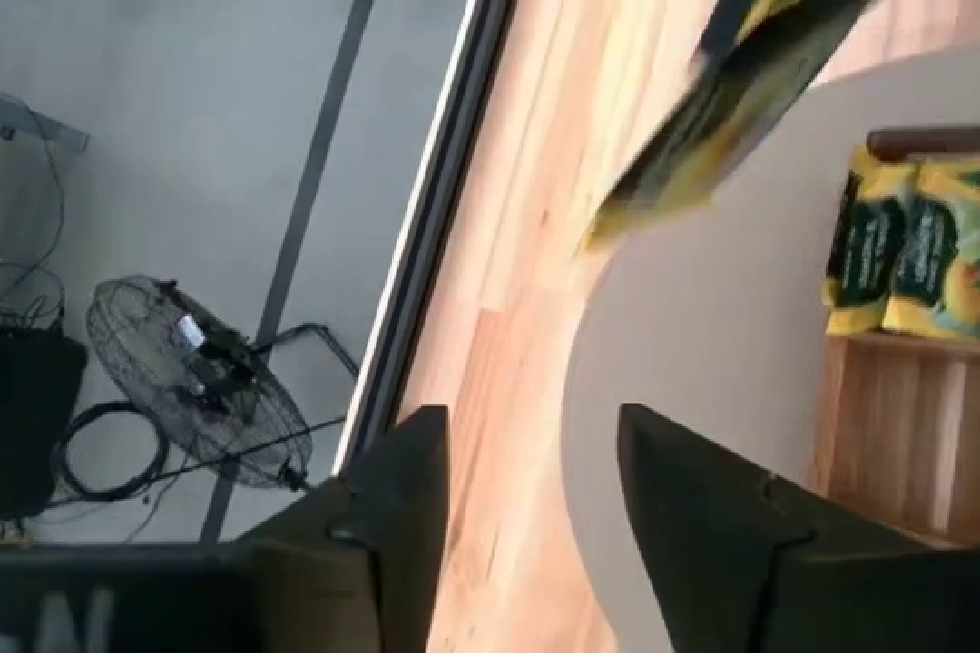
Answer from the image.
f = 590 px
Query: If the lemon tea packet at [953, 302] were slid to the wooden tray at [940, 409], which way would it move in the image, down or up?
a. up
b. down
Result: b. down
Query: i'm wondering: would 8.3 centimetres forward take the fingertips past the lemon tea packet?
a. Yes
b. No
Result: b. No
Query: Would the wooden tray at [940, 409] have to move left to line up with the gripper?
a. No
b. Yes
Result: b. Yes
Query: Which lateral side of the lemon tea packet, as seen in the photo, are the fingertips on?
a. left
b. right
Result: a. left
